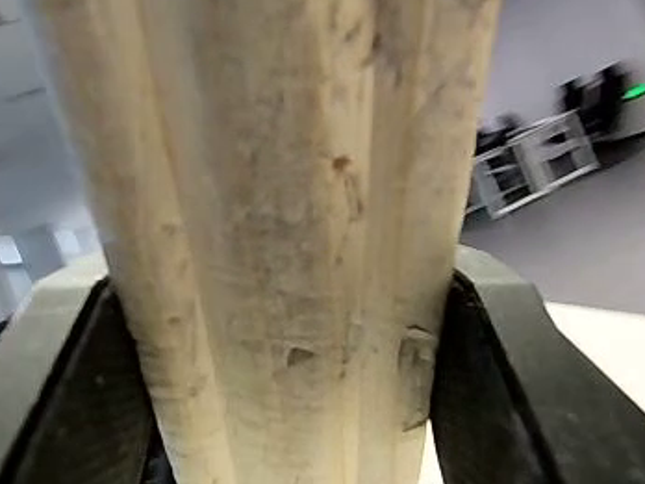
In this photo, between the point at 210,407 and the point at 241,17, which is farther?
the point at 210,407

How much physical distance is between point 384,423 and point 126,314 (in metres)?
0.041

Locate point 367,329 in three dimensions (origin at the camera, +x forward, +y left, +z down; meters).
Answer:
(0.074, -0.006, 0.011)

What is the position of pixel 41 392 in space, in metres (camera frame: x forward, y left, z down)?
(0.057, 0.029, 0.016)

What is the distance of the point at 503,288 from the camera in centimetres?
7.5

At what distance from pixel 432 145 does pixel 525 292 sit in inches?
1.02

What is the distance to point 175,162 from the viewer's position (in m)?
0.060

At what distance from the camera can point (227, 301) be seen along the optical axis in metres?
0.070

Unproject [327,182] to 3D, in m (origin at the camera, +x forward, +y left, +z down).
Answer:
(0.062, 0.000, -0.007)

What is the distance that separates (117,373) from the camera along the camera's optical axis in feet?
0.233

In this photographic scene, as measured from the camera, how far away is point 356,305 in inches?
2.82

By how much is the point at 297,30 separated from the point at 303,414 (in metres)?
0.053

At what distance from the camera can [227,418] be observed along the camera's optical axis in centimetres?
8.4

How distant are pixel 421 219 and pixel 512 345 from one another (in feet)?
0.056

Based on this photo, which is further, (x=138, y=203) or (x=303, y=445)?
(x=303, y=445)

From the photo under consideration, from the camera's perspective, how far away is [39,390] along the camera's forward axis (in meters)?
0.057

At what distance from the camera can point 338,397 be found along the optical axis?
8.1 centimetres

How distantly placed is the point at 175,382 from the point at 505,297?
46mm

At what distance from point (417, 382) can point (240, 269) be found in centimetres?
3.2

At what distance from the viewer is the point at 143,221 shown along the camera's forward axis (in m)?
0.063

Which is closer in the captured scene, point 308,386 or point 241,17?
point 241,17
